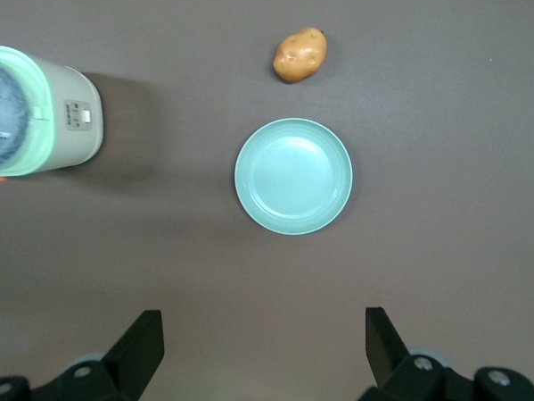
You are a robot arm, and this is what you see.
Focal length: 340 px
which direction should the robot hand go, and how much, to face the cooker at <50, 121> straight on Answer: 29.8cm to the left and 10.1cm up in the gripper's frame.
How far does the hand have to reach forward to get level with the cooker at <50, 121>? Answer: Still 29.5cm.
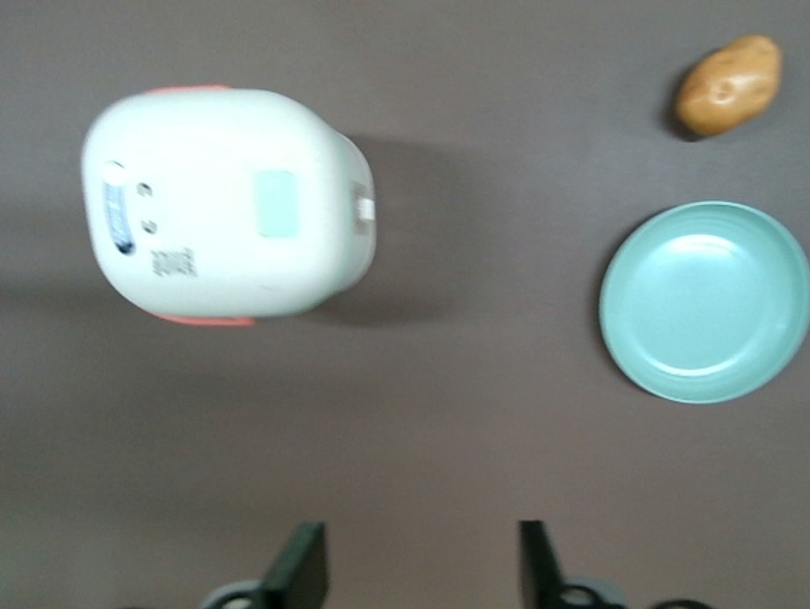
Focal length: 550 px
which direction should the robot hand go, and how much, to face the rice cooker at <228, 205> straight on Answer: 15.5cm to the left and 11.9cm up in the gripper's frame.
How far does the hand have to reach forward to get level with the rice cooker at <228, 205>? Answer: Still 24.3cm.
